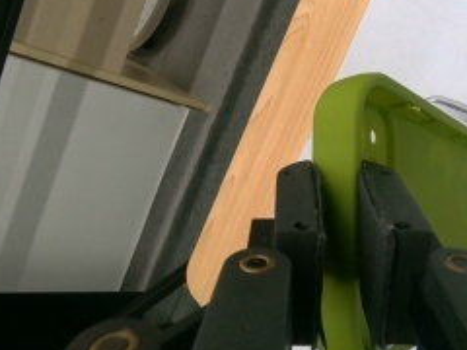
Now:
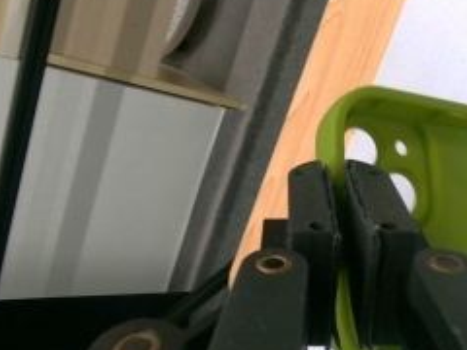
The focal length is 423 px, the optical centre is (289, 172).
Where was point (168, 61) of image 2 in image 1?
[134, 57]
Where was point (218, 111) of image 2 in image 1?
[183, 111]
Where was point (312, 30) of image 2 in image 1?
[280, 38]
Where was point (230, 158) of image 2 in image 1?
[192, 159]
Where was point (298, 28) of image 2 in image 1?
[266, 35]
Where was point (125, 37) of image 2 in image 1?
[91, 31]
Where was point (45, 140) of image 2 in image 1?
[0, 130]
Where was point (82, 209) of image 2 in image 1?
[36, 202]
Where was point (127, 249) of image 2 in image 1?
[81, 246]
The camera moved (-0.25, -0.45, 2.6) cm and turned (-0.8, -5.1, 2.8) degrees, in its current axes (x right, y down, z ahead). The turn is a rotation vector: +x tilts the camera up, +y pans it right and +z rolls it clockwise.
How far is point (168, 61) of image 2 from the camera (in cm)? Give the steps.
In image 1: (134, 57)
Lens distortion: small
Corrected for the turn = (134, 57) rotated by (0.8, 5.1, -2.8) degrees = (170, 61)
Shift in x = 170 - 168 = 2 px, too small to triangulate
Depth by eye ≈ 190.1 cm
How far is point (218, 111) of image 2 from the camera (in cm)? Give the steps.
In image 1: (183, 111)
Lens distortion: small
Corrected for the turn = (183, 111) rotated by (0.8, 5.1, -2.8) degrees = (219, 110)
Shift in x = 219 - 218 = 1 px, too small to triangulate
Depth by eye ≈ 142.6 cm
